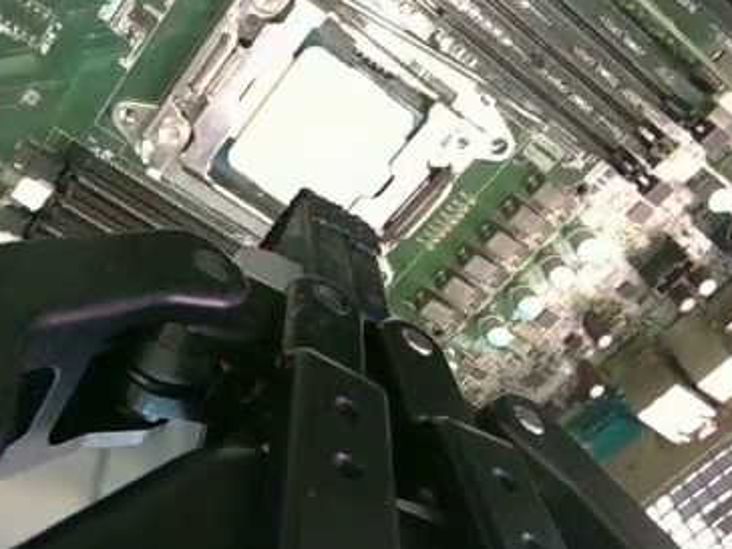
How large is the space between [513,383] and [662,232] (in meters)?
0.07

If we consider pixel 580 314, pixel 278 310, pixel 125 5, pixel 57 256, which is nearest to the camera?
pixel 57 256

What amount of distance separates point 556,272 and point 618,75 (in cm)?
6.3

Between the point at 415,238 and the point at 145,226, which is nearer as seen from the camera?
the point at 145,226

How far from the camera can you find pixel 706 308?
0.29m

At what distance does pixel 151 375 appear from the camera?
0.353 feet

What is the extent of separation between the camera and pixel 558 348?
0.29m

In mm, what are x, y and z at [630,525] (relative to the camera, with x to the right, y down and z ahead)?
(35, 34, 111)

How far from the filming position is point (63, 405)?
9.7cm

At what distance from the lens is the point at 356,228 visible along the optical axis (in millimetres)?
164

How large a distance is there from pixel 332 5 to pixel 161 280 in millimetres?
135

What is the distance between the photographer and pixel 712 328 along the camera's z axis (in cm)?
27.9

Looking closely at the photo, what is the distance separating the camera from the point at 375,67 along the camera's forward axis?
0.740ft

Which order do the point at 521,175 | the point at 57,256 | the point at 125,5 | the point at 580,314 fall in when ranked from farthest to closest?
the point at 580,314
the point at 521,175
the point at 125,5
the point at 57,256

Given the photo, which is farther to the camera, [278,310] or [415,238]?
[415,238]

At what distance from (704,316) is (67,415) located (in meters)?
0.24

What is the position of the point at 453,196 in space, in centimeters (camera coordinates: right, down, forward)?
(2.7, -2.4, 25.5)

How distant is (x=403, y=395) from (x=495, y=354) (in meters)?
0.18

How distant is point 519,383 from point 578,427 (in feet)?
0.10

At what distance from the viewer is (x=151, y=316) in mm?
101

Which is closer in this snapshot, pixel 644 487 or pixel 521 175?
pixel 521 175

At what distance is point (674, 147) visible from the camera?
0.24 m

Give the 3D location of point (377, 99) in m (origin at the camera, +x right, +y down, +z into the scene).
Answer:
(0.003, -0.049, 0.225)
